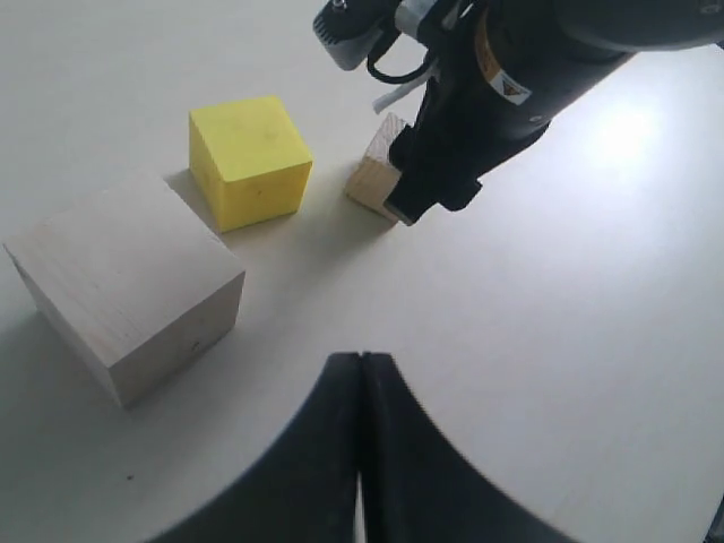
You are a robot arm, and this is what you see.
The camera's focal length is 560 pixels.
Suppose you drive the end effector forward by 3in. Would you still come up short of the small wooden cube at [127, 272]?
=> yep
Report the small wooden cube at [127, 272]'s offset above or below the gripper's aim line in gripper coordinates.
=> down: 1.3in
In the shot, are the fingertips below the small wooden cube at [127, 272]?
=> yep
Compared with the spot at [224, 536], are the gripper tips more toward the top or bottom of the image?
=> top
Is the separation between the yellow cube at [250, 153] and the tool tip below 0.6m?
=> yep
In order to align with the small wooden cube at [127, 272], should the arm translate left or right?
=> left
